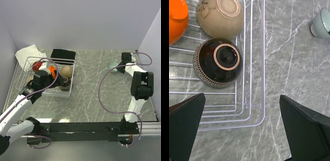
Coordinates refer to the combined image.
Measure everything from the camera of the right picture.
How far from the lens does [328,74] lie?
0.559 m

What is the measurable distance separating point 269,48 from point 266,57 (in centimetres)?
3.2

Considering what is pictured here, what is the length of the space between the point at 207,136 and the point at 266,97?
191mm

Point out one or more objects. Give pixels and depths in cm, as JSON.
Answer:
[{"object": "rack", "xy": [262, 67], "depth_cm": 25.8}]

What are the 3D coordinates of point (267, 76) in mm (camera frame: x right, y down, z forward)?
(56, -12, 404)

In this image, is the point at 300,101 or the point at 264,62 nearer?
the point at 264,62

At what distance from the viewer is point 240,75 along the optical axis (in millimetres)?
361

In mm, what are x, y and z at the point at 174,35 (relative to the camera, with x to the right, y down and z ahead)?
(-129, -77, 222)

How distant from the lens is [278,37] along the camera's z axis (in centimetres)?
43.9

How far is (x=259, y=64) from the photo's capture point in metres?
0.393

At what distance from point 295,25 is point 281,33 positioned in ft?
0.278

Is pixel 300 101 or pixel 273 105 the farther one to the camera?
pixel 300 101

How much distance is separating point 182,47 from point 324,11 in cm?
50.4

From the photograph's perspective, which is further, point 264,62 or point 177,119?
point 264,62

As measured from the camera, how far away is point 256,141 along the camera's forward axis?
368mm

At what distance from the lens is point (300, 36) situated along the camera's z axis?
0.492 m

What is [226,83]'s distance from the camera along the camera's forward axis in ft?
0.917

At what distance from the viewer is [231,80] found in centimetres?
28.1
